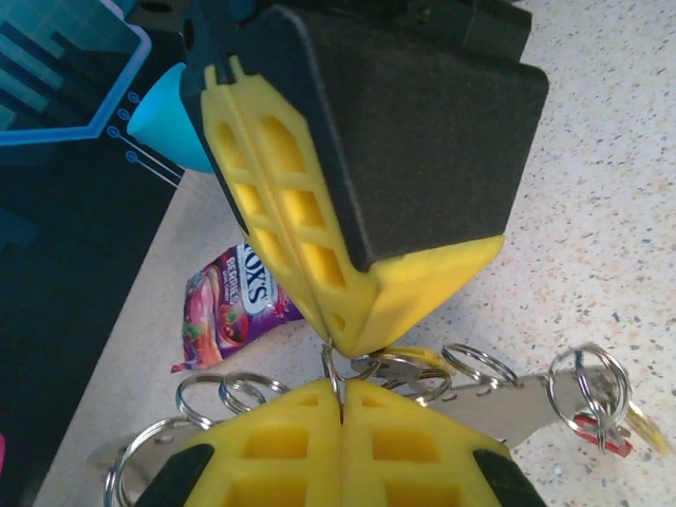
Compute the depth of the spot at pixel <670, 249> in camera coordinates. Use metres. Depth: 0.220 m.
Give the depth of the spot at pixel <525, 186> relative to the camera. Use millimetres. Close to 293 mm.
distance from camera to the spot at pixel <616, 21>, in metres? It's about 0.313 m away.
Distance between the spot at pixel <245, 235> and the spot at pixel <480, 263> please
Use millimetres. 54 mm or so.
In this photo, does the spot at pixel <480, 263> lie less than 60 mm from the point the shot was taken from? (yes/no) no
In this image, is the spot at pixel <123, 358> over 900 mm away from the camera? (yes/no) no
